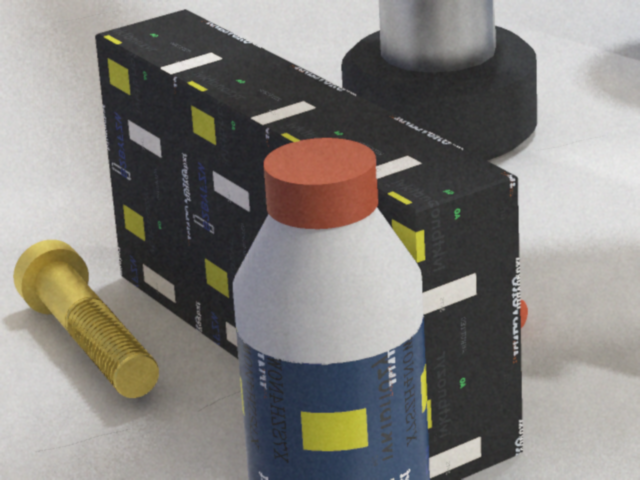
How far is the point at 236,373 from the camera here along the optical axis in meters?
0.726

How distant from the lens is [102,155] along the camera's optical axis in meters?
0.892

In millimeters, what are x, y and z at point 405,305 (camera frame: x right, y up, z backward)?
(23, -18, -592)

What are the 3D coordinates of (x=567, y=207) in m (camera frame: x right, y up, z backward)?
(0.092, 0.012, -0.824)

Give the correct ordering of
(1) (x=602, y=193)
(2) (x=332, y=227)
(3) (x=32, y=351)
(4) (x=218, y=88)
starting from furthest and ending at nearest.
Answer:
(1) (x=602, y=193) > (3) (x=32, y=351) > (4) (x=218, y=88) > (2) (x=332, y=227)

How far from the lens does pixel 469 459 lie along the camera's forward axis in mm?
659

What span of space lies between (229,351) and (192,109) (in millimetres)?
85

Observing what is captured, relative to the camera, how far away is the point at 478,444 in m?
0.659

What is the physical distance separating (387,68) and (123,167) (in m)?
0.145

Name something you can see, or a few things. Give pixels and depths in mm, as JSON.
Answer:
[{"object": "bottle", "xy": [330, 326], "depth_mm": 582}, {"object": "bolt", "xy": [83, 315], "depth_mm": 728}]

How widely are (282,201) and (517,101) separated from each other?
295 mm

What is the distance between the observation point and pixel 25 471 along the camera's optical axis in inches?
26.73

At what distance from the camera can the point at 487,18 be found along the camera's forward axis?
860 mm

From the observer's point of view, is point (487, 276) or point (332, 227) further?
point (487, 276)

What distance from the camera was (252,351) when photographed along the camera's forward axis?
59.8 centimetres

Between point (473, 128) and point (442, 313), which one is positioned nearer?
point (442, 313)

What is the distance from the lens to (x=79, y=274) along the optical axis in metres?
0.769

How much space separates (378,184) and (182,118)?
108 millimetres
